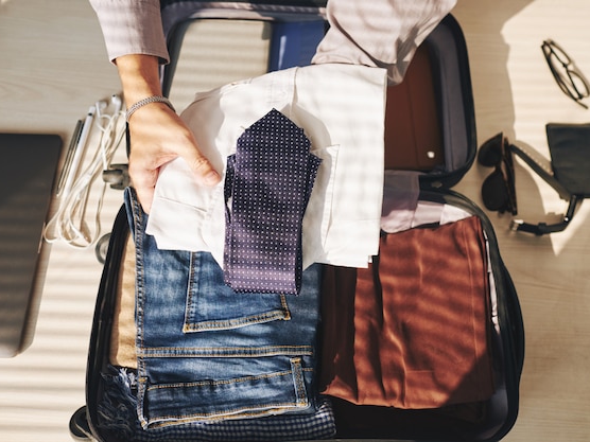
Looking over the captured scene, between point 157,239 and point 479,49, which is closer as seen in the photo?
point 157,239

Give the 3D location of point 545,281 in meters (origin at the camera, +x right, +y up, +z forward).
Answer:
(0.45, -0.11, 0.76)

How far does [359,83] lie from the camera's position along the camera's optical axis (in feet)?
2.00

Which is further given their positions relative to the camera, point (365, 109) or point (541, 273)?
point (541, 273)

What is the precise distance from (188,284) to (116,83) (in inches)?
18.4

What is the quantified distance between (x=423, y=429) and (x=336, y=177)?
0.40 meters

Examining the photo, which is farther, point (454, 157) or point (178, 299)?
point (454, 157)

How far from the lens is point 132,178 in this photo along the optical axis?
60 centimetres

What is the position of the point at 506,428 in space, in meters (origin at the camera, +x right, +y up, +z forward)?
(0.29, -0.28, 0.57)

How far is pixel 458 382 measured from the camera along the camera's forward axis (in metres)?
0.61

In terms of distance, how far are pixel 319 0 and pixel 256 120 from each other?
1.24 feet

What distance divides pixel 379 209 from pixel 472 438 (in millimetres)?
362

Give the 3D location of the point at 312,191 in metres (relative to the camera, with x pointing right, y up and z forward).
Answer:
(0.02, 0.04, 0.60)

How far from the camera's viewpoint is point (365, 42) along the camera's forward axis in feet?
2.13

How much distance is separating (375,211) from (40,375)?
2.00ft

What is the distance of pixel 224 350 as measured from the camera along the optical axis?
2.01ft

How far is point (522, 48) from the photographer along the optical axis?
0.89 m

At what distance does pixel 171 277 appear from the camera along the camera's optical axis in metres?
0.64

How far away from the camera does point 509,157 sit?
787 millimetres

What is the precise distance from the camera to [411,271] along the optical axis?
0.68m

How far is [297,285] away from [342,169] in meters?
0.18
